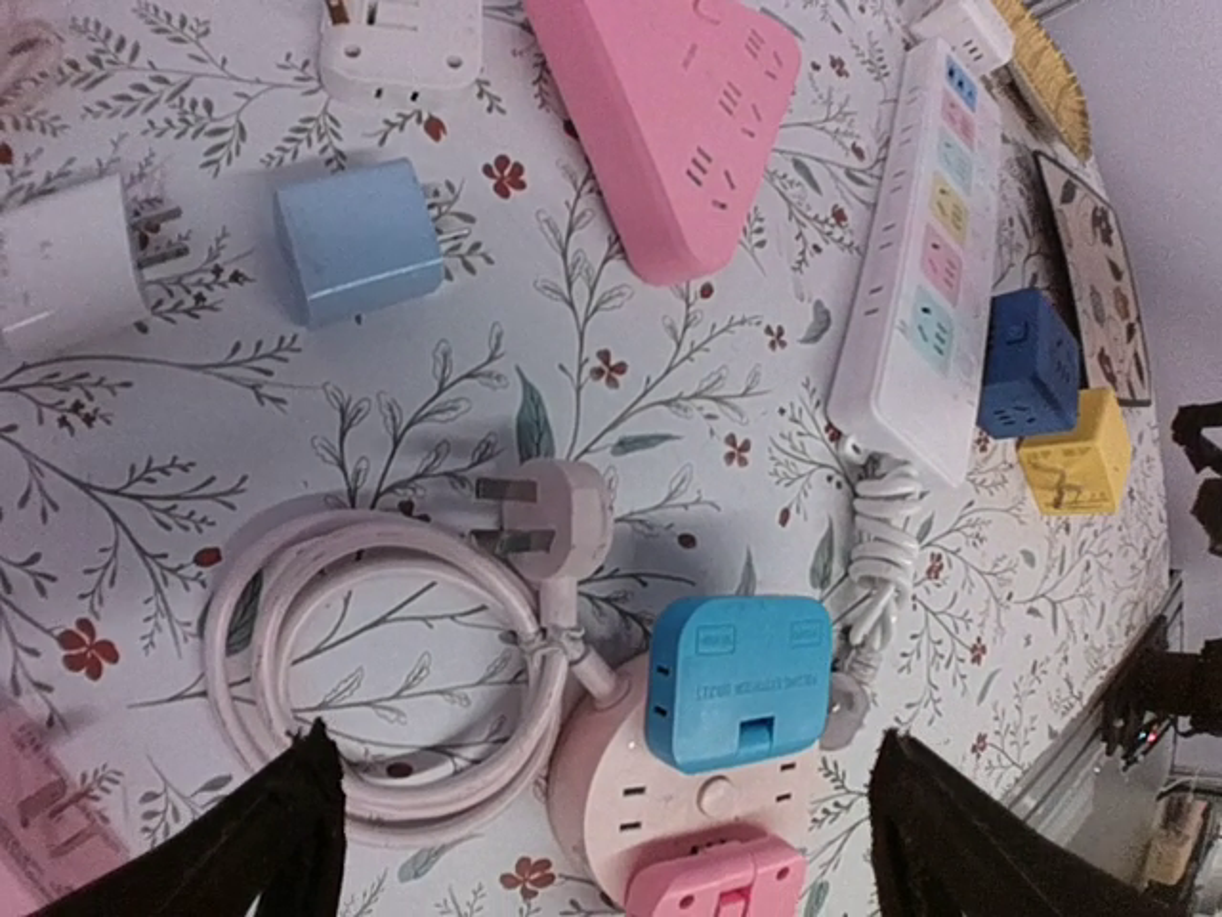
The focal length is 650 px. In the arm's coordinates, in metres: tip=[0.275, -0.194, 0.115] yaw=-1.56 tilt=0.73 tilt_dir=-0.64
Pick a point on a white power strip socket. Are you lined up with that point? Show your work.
White power strip socket: pixel (905, 390)
Going straight down, the gripper lands at: (437, 653)
Error right in the image: about 0.187 m
Error up in the image: about 0.096 m
Image right, in the arm's axes = (cos(yaw), sin(yaw)) = (cos(-1.56), sin(-1.56)) = (0.011, -1.000)
Image up, in the arm's axes = (-sin(yaw), cos(yaw)) = (1.000, 0.011)
Move = error right * image right + error up * image up = 0.187 * (0.011, -1.000) + 0.096 * (1.000, 0.011) = (0.098, -0.186) m
Target = tip + move = (0.275, -0.194) + (0.098, -0.186) = (0.373, -0.380) m
Length of the move = sqrt(0.098^2 + (-0.186)^2) = 0.210 m
Lined up (within 0.02 m)? 0.210 >= 0.02, so no
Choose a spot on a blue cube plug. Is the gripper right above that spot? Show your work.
Blue cube plug: pixel (1033, 362)
Going straight down, the gripper lands at: (437, 653)
Error right in the image: about 0.268 m
Error up in the image: about 0.115 m
Image right, in the arm's axes = (cos(yaw), sin(yaw)) = (cos(-1.56), sin(-1.56)) = (0.011, -1.000)
Image up, in the arm's axes = (-sin(yaw), cos(yaw)) = (1.000, 0.011)
Move = error right * image right + error up * image up = 0.268 * (0.011, -1.000) + 0.115 * (1.000, 0.011) = (0.118, -0.267) m
Target = tip + move = (0.275, -0.194) + (0.118, -0.267) = (0.393, -0.461) m
Length of the move = sqrt(0.118^2 + (-0.267)^2) = 0.292 m
Lined up (within 0.02 m)? 0.292 >= 0.02, so no
